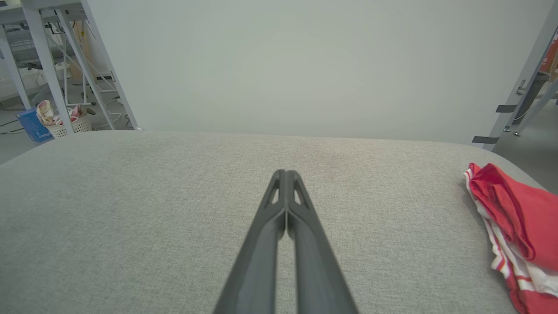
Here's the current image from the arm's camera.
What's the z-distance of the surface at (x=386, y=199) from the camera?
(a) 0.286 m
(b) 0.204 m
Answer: a
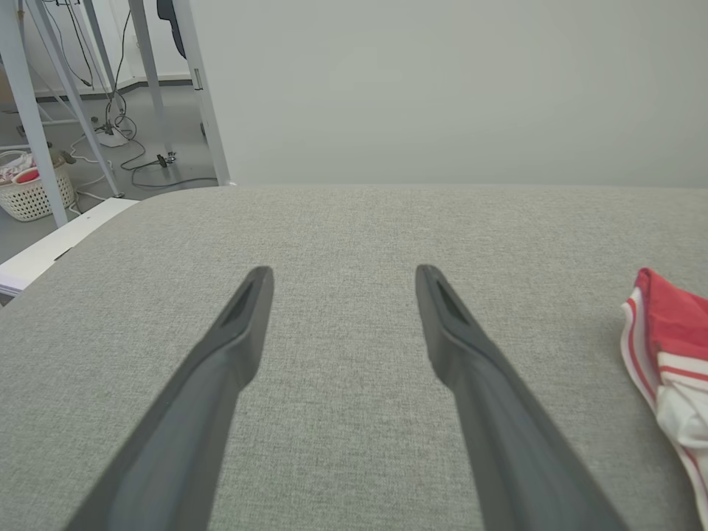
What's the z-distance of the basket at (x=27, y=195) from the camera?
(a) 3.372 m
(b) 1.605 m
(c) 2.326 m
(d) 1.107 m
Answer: d
